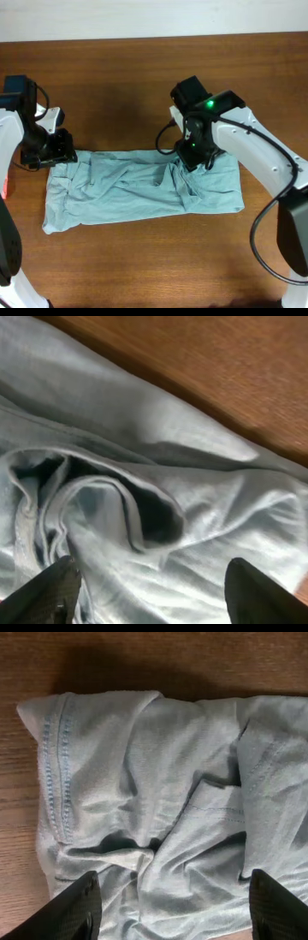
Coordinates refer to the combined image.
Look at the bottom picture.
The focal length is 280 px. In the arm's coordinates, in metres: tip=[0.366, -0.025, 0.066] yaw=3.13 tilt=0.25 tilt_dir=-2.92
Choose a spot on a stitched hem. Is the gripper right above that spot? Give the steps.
Stitched hem: at (56, 760)
Spot straight below the gripper: (149, 807)
Offset right in the image ≈ -0.040 m
Offset up in the image ≈ 0.032 m
Image right, in the arm's axes = (cos(yaw), sin(yaw)) = (cos(3.13), sin(3.13)) = (-1.000, 0.012)
Image up, in the arm's axes = (-sin(yaw), cos(yaw)) = (-0.012, -1.000)
Move = offset right · image right + offset up · image up = -0.040 · (-1.000, 0.012) + 0.032 · (-0.012, -1.000) = (0.040, -0.032) m
Target = tip + move = (0.366, -0.025) + (0.040, -0.032) = (0.406, -0.057) m
Length of the move = √(0.040² + (-0.032)²) = 0.051 m
Lined up (within 0.02 m)? 0.051 ≥ 0.02, so no
